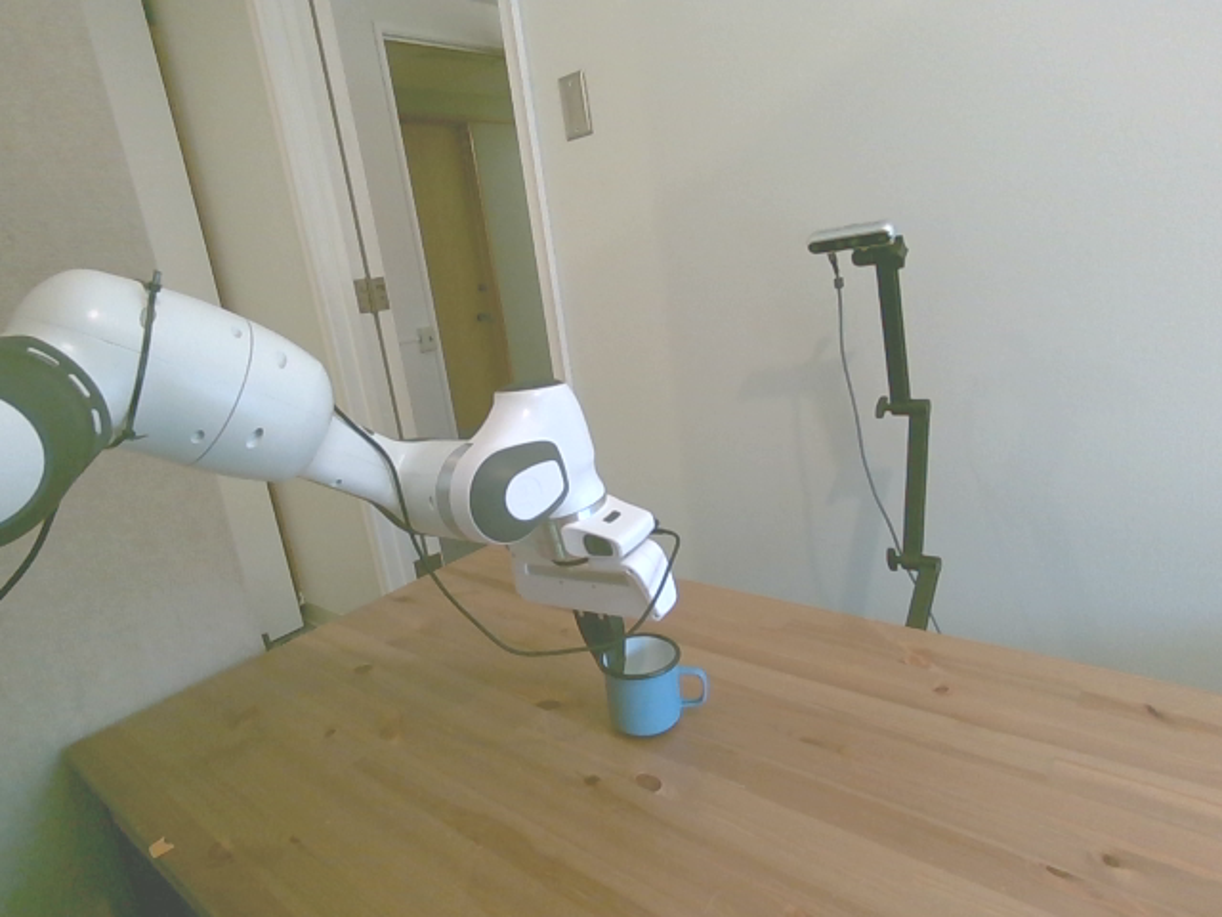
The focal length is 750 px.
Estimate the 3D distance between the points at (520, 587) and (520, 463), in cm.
24.0
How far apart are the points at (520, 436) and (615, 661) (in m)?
0.293
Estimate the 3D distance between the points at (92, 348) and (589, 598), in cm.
50.1
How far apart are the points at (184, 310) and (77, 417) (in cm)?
10.4
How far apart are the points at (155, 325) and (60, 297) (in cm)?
4.8
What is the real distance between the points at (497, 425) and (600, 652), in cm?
29.5
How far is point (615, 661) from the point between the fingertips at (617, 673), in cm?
2.9
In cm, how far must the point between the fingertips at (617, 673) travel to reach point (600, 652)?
3.8
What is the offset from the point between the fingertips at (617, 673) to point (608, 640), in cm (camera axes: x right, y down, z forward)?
-1.1, -4.4, -3.2
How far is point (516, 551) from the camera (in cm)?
82.9
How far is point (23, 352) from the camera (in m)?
0.378
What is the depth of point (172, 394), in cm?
45.0
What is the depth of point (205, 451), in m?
0.487
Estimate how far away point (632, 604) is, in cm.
75.4
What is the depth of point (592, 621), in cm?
81.3
